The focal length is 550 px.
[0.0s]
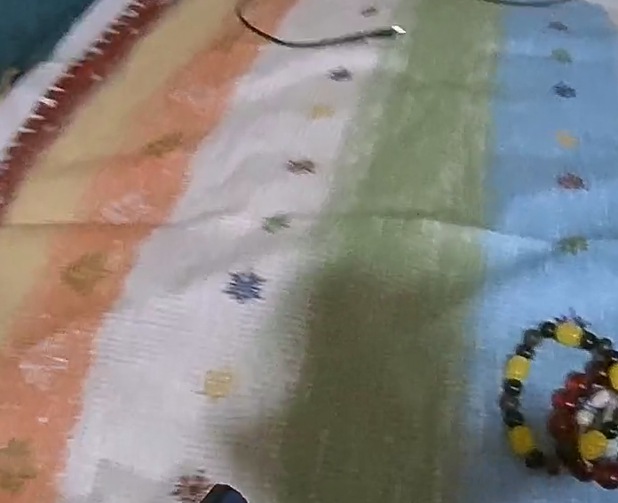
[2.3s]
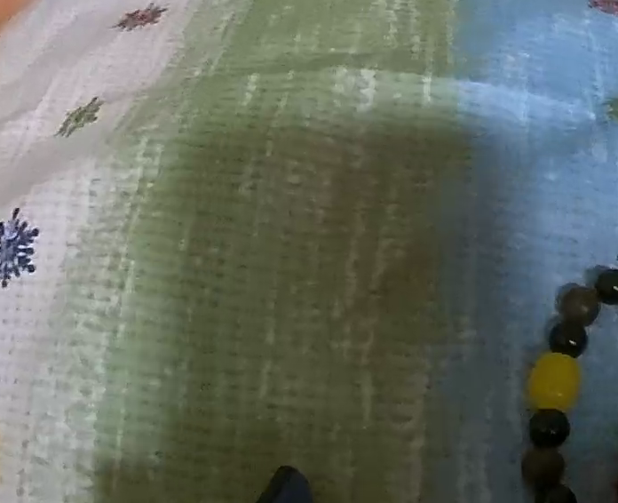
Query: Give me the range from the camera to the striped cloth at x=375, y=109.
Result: 0.159 m
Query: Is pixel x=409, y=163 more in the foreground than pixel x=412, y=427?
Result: nope
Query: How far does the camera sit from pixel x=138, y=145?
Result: 0.165 m
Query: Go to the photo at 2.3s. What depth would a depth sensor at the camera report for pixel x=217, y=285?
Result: 0.139 m
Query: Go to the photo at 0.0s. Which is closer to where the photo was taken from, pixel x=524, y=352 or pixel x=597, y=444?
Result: pixel x=597, y=444
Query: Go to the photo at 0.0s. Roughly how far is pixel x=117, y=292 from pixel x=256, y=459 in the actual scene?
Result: 0.150 m
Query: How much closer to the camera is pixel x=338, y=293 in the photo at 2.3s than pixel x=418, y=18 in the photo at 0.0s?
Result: 0.375 m
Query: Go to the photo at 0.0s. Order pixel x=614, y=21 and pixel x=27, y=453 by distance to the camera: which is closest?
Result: pixel x=27, y=453
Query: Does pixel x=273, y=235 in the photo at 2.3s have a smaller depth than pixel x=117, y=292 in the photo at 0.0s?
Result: yep
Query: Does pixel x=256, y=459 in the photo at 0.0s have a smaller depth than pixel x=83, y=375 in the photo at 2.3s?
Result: nope
